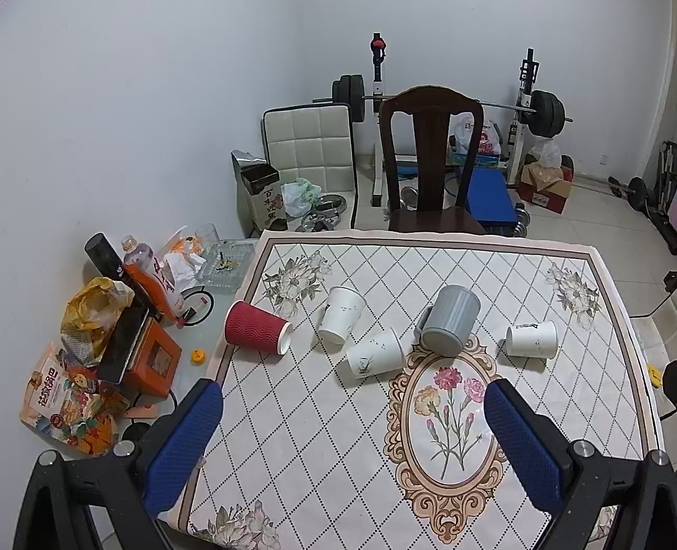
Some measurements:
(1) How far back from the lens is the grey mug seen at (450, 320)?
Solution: I'd estimate 49.6 cm.
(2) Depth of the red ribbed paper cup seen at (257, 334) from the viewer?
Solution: Around 53.5 cm.
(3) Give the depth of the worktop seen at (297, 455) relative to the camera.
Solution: Around 44.3 cm.
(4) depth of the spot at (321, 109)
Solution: It's about 124.8 cm away.
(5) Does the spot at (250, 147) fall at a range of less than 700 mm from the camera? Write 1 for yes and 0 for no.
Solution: 0
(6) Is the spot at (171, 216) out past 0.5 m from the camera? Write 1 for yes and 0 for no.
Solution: 1
